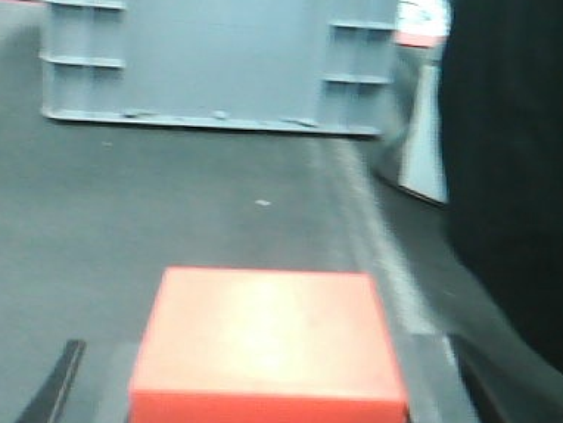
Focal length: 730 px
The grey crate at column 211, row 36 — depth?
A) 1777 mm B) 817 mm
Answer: B
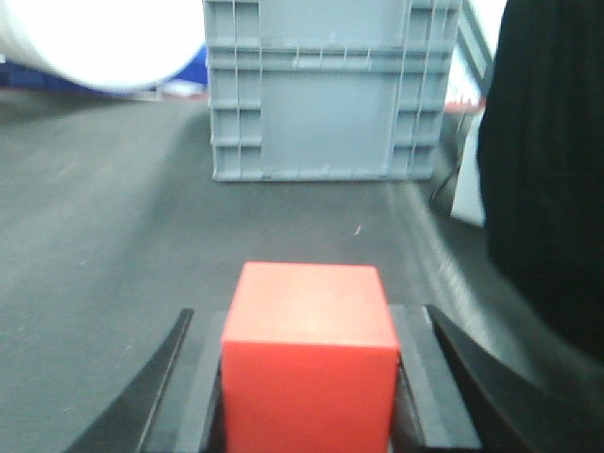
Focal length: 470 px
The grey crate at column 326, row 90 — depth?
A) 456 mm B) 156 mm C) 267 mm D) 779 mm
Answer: D
